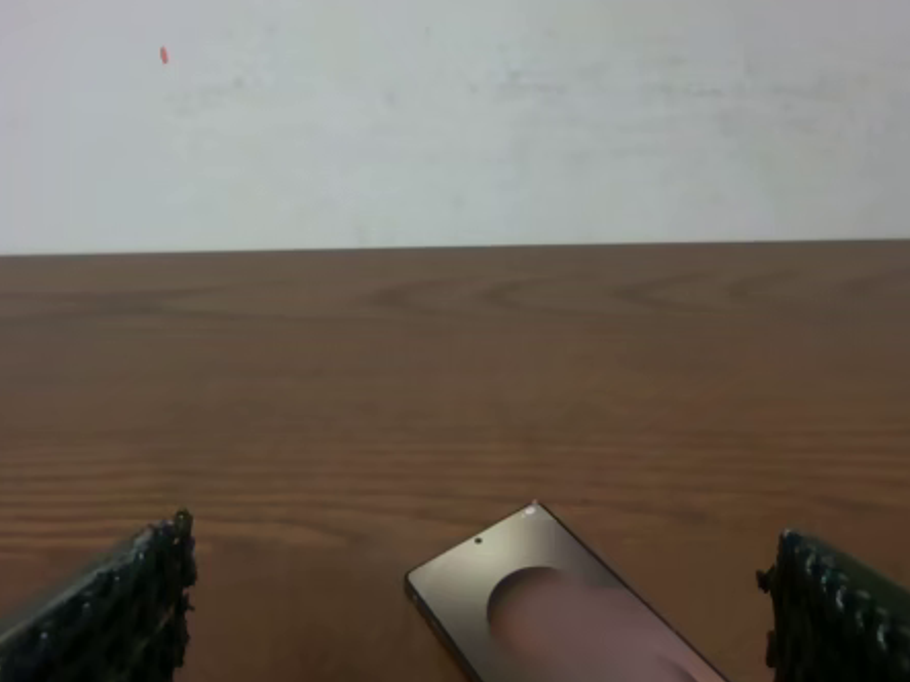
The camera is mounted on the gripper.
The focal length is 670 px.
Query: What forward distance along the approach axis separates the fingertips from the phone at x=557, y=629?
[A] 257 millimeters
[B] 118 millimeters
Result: [B]
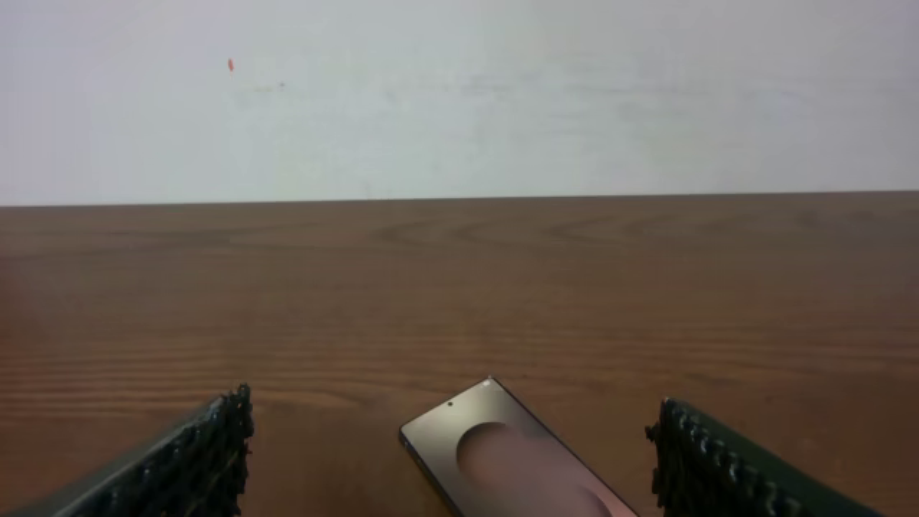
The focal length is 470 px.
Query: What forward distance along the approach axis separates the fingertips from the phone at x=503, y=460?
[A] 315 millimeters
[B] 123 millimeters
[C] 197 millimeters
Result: [B]
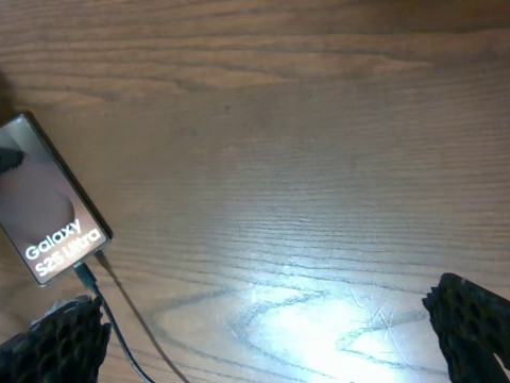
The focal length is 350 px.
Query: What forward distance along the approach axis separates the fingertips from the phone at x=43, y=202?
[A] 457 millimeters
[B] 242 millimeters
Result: [B]
